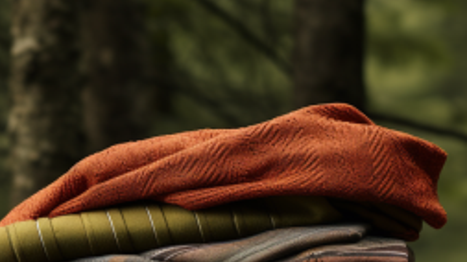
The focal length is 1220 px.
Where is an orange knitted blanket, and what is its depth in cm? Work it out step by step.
Location: (251, 170)
Edge pixels: (0, 222), (443, 152)
Apparent span = sqrt((443 - 0)**2 + (222 - 152)**2) = 448 px
Actual span ~ 40.5 cm
Depth = focal length * actual span / apparent span = 1220 * 40.5 / 448 = 110.3 cm
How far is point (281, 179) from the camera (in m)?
1.085
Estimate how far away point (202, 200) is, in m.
1.094
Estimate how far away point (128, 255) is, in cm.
110.3
